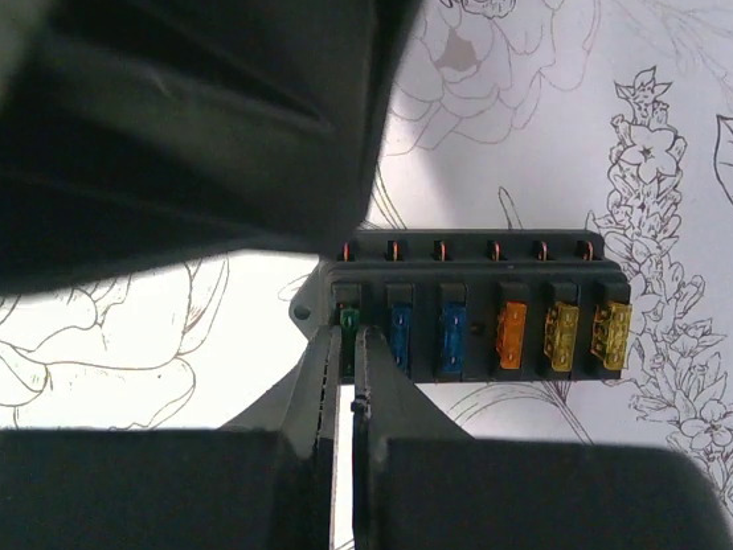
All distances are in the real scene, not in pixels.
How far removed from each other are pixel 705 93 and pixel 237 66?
6.83 inches

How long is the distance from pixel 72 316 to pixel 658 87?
21.1cm

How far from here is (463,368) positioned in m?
0.16

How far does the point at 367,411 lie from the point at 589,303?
9.7 centimetres

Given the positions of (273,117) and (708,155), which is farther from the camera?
(708,155)

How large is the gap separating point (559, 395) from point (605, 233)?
0.202 ft

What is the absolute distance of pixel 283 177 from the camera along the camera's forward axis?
7.7cm

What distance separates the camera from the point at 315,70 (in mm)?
67

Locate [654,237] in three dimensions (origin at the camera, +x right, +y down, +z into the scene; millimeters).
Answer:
(100, -13, 182)

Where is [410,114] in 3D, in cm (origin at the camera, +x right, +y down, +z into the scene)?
(1.4, -5.2, 16.8)

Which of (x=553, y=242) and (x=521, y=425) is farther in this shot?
(x=521, y=425)

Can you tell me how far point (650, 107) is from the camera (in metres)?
0.17

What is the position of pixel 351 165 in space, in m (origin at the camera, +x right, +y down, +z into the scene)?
(-0.003, -0.018, 0.086)

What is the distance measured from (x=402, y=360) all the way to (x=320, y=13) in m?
0.11

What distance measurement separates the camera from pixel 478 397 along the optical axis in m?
0.19

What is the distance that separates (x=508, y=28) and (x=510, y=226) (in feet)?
0.21

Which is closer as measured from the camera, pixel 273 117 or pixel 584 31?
pixel 273 117

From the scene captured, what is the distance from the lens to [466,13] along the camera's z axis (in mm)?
162

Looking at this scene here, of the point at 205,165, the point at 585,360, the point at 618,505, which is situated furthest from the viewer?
the point at 585,360

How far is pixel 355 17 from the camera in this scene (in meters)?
0.07

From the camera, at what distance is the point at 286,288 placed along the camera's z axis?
17.8cm

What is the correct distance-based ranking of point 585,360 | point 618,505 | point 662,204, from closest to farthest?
point 618,505, point 585,360, point 662,204

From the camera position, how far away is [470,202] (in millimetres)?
175
